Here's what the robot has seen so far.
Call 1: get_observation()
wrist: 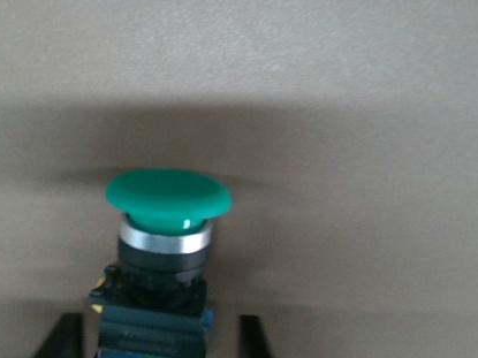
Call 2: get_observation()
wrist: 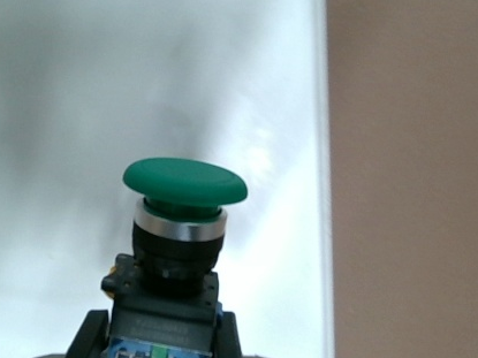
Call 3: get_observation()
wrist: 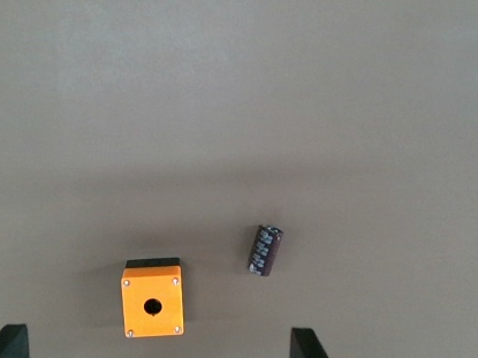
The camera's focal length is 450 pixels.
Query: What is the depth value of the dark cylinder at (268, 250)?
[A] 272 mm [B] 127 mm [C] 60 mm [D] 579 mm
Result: [D] 579 mm
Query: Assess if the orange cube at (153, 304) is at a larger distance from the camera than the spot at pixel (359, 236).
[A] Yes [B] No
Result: [B] No
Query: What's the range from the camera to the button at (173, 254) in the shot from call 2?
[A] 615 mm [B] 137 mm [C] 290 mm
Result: [B] 137 mm
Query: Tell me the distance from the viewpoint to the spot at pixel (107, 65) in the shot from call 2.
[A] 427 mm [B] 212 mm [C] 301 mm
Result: [B] 212 mm
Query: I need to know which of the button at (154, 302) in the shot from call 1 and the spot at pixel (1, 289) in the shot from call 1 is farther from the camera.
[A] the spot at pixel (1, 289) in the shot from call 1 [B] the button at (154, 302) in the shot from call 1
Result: [A] the spot at pixel (1, 289) in the shot from call 1
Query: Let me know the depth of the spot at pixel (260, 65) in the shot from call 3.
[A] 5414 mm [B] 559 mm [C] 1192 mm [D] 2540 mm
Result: [B] 559 mm
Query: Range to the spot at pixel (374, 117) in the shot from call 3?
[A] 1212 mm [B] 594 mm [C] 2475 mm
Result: [B] 594 mm
